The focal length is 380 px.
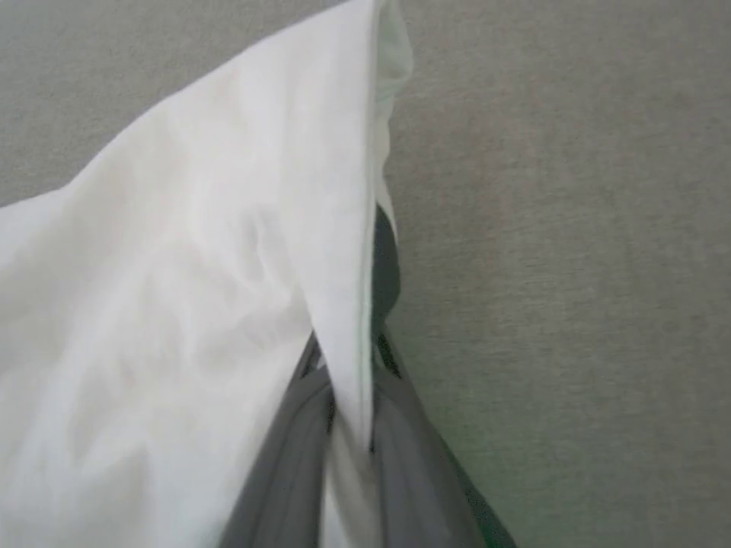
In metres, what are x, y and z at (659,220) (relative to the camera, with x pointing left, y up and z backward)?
(-0.109, 0.020, -0.142)

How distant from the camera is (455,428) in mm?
127

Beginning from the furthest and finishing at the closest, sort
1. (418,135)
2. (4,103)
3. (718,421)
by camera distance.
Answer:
(4,103), (418,135), (718,421)

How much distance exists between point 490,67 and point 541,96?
0.089 ft

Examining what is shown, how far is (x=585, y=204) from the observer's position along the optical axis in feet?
0.48

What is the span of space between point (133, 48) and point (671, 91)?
275 mm

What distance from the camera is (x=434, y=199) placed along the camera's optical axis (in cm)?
15.3

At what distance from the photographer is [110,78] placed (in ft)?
0.66

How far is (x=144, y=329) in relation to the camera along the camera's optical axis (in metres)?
0.14

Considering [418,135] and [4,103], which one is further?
[4,103]

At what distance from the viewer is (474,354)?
133 mm

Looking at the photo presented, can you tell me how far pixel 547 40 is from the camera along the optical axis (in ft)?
0.58

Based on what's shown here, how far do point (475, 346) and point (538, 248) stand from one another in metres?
0.04

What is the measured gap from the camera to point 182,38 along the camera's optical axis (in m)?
0.20

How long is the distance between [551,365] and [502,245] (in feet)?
0.15

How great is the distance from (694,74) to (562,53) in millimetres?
57

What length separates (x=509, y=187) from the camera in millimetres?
151

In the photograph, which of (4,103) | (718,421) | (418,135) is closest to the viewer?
(718,421)

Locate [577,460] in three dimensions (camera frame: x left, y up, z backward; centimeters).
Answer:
(-6.7, -5.9, -12.1)

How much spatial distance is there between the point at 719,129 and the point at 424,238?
13.1 cm

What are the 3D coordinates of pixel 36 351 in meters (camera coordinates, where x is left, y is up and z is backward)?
(0.134, -0.032, -0.145)

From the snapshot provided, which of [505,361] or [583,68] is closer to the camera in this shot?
[505,361]
